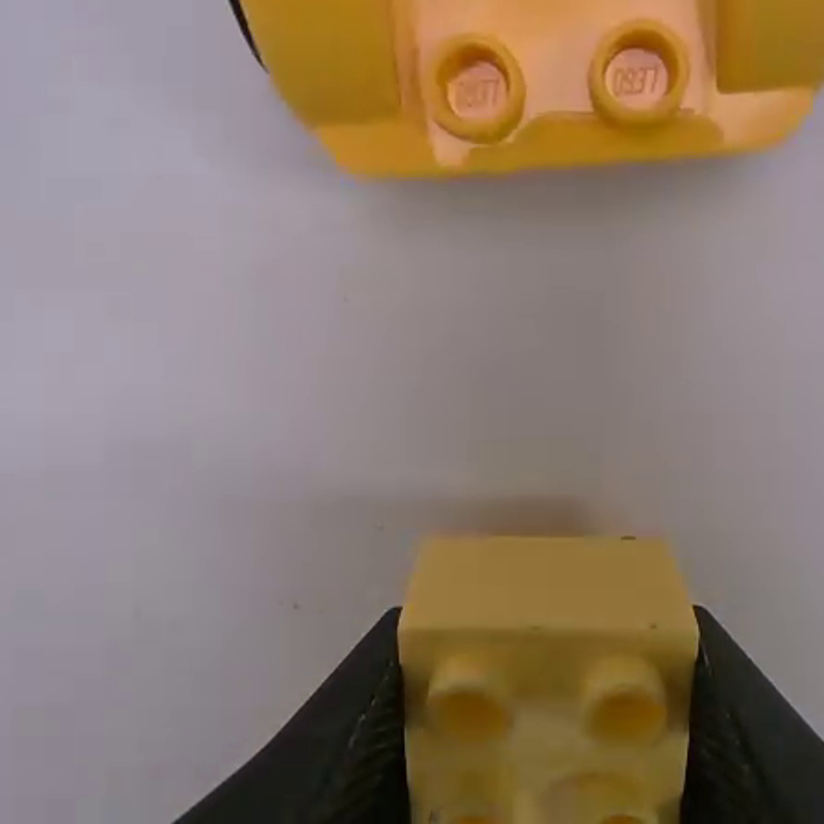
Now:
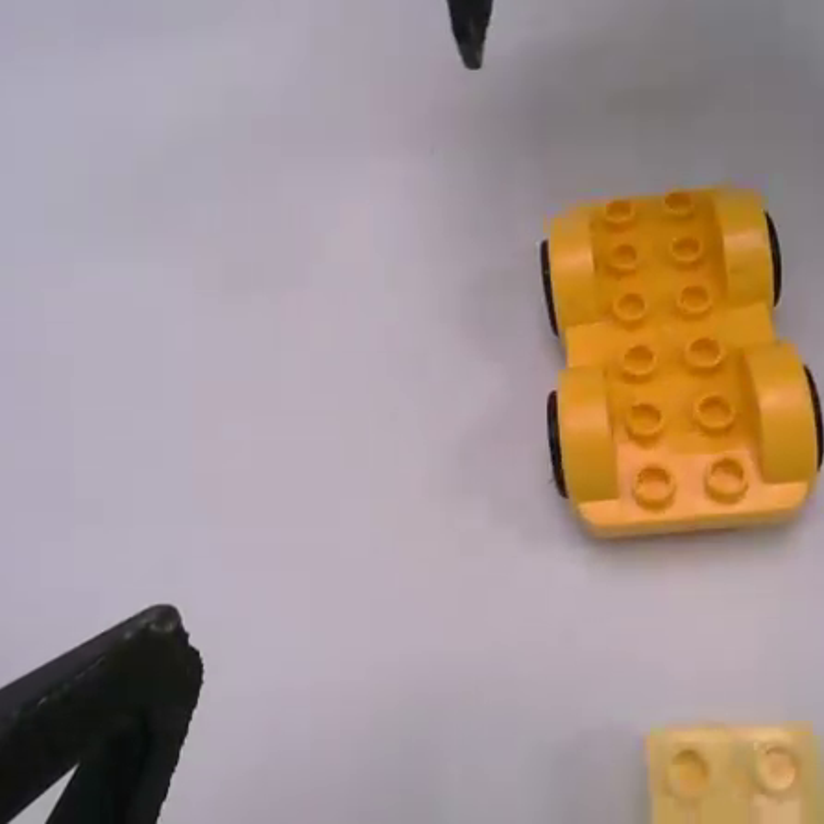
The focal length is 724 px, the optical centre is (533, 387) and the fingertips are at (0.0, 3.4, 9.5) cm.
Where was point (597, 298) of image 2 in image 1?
out of view
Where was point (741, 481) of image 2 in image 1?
[670, 83]
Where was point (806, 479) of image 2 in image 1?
[814, 82]
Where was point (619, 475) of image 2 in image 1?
[402, 59]
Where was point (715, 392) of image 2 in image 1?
out of view
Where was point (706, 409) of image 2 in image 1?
out of view
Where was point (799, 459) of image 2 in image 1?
[806, 33]
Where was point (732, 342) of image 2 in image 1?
out of view
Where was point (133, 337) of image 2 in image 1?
out of view
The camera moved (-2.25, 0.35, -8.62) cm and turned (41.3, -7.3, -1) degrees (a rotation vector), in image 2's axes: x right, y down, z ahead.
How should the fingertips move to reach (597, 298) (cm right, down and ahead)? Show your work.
Match in image 1: out of view, so can't triangulate
Estimated depth ≈ 18.8 cm
Right of the camera = (x − centre x) × depth ÷ focal length = (597 − 533) × 18.8 ÷ 724 = 1.7 cm
Down from the camera = (y − centre y) × depth ÷ focal length = (298 − 387) × 18.8 ÷ 724 = -2.3 cm
From the fingertips = (right, down, depth) − fingertips = (1.7, -2.3, 18.8) − (0.0, 3.4, 9.5) = (1.7, -5.7, 9.3) cm
If I closed now, would that point be between the fingertips? no
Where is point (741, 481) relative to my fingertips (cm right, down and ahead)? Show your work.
Match in image 1: (670, 83)
Lens distortion: small
With the camera's turn undone = (670, 83) rotated by (-41.3, 7.3, 1) degrees = (768, 633)
Shift in y = 633 − 481 = 152 px
Pixels from centre = 633 − 387 = 246 px
Depth = (focal length × move down − pixels from centre × move ahead) ÷ shift = (724 × 0.35 − 246 × (-8.62)) ÷ 152 = (253.4 − (-2120.52)) ÷ 152 = 2373.92 ÷ 152 = 15.6 cm
Right of the camera = (x − centre x) × depth ÷ focal length = (741 − 533) × 15.6 ÷ 724 = 4.5 cm
Down from the camera = (y − centre y) × depth ÷ focal length = (481 − 387) × 15.6 ÷ 724 = 2.0 cm
From the fingertips = (right, down, depth) − fingertips = (4.5, 2.0, 15.6) − (0.0, 3.4, 9.5) = (4.5, -1.4, 6.1) cm
If I closed now, would that point be between the fingertips? no
